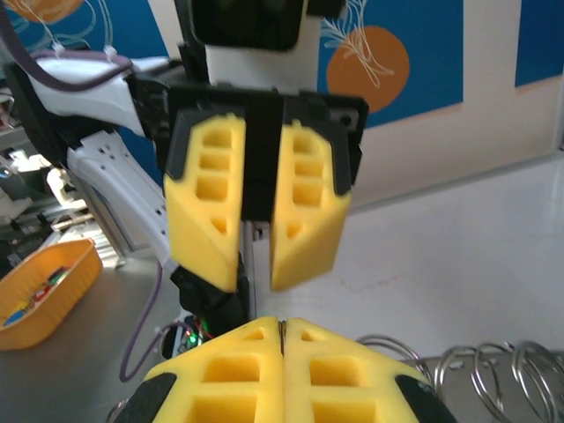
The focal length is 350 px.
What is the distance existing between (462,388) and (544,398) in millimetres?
69

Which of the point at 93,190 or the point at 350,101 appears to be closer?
the point at 350,101

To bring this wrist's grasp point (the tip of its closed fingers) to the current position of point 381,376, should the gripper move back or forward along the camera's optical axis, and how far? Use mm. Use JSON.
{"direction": "back", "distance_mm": 31}

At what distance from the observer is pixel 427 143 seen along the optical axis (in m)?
0.745

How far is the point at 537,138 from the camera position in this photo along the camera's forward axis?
0.769 m

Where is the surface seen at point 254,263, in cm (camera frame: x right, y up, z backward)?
(-4.8, -9.5, -63.8)

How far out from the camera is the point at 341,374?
0.073 metres

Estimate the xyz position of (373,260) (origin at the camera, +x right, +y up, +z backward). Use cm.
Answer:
(15.2, -8.0, -56.6)

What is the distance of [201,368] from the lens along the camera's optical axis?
6.6 cm

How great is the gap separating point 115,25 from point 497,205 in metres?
0.729

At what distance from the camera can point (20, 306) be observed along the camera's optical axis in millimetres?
681

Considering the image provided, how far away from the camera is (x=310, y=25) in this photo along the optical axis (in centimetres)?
14.2

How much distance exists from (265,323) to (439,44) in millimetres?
723

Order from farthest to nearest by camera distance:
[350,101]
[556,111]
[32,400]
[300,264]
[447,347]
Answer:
[556,111], [32,400], [447,347], [350,101], [300,264]

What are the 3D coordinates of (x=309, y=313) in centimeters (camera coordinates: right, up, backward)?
(4.3, -14.8, -50.3)

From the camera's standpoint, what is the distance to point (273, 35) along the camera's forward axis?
13.6cm

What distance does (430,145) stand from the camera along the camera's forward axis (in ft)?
2.457

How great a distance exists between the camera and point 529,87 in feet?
2.323

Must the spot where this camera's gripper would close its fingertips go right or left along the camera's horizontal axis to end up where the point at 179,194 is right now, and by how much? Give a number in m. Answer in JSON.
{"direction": "left", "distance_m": 0.033}

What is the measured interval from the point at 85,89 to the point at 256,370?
329 mm

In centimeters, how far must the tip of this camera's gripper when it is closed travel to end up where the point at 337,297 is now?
44.0

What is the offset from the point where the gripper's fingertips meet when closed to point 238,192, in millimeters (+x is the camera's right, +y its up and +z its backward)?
(-15, 40, -20)

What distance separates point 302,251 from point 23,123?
43.5cm

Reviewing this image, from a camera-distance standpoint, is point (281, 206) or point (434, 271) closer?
point (281, 206)

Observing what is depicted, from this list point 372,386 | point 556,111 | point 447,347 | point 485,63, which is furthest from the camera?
point 556,111

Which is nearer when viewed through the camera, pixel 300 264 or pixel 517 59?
pixel 300 264

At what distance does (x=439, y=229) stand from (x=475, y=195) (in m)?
0.127
